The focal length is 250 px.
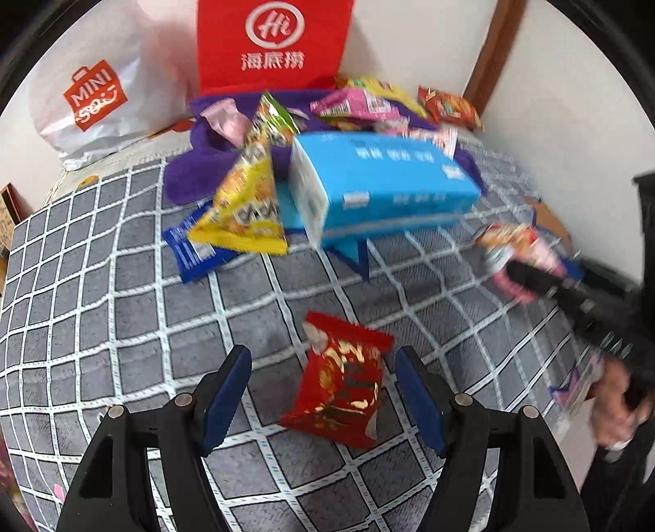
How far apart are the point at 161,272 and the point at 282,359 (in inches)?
4.51

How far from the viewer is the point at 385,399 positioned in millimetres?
140

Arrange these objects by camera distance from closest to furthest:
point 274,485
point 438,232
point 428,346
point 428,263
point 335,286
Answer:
1. point 274,485
2. point 428,346
3. point 335,286
4. point 428,263
5. point 438,232

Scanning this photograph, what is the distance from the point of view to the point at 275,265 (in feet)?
0.593

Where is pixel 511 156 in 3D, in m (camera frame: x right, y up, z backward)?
(0.520, 0.355, -0.482)

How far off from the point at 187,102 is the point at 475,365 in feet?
1.652

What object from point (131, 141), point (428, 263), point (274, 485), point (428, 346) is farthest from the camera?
point (131, 141)

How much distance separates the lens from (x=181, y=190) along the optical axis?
0.187m

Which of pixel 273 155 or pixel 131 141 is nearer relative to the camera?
pixel 273 155

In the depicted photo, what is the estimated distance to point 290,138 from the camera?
0.209 m

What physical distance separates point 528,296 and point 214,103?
423mm

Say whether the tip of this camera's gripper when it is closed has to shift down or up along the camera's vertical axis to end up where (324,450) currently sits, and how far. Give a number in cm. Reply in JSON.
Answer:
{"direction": "down", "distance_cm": 5.9}

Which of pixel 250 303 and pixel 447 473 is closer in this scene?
pixel 447 473

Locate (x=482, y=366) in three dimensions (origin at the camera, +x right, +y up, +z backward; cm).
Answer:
(12.2, -6.3, -15.8)

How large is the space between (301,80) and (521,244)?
39.0 centimetres

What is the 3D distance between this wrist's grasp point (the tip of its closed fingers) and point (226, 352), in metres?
0.060

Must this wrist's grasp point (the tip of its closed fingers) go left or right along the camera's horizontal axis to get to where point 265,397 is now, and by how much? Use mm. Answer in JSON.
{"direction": "left", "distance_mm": 33}

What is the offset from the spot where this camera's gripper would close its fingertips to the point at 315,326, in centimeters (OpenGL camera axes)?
(-0.4, 1.2, -0.4)

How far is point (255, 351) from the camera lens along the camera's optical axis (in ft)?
0.478

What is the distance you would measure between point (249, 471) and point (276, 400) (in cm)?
4.7

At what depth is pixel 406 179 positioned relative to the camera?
0.557 feet

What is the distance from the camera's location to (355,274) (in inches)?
7.39

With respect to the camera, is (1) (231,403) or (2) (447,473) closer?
(2) (447,473)

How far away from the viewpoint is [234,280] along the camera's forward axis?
0.170 m

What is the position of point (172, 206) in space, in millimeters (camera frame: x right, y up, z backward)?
(-141, 72, -196)

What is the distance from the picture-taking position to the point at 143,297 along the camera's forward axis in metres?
0.150

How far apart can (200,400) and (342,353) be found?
2.94 inches
